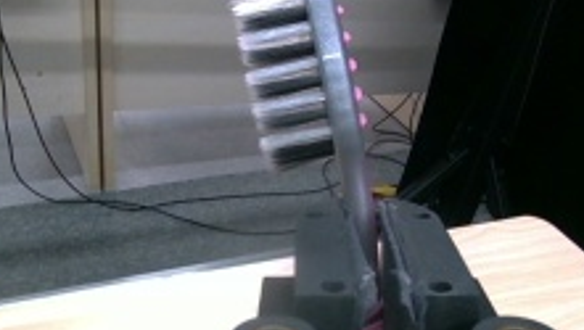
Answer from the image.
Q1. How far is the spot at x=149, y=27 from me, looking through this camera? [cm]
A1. 141.1

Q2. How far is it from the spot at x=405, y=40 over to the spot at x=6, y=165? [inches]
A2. 47.0

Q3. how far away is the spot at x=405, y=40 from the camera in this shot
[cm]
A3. 176.4

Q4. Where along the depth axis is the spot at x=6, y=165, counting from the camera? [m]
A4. 1.578

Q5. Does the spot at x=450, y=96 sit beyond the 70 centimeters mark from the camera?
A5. yep

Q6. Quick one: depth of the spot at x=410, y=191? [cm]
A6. 151.1

